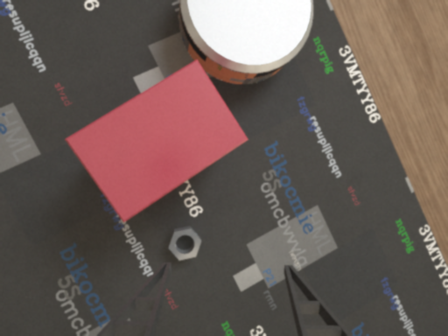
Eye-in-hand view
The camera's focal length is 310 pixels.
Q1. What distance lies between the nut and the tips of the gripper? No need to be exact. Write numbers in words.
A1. eight centimetres

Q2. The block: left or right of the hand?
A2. left

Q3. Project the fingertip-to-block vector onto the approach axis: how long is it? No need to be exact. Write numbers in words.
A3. three centimetres

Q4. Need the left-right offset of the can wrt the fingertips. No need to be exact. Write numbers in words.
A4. one centimetre to the right

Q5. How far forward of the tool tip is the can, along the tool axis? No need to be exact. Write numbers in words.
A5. nine centimetres

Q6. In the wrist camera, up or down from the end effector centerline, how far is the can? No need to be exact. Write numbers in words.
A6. ten centimetres up

